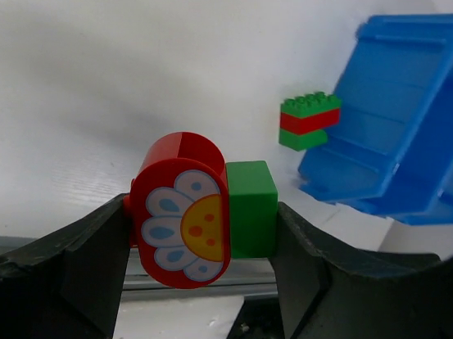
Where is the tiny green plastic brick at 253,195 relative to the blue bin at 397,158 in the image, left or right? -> left
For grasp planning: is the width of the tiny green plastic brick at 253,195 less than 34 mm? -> yes
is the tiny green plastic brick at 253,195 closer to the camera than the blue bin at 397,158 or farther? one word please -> closer
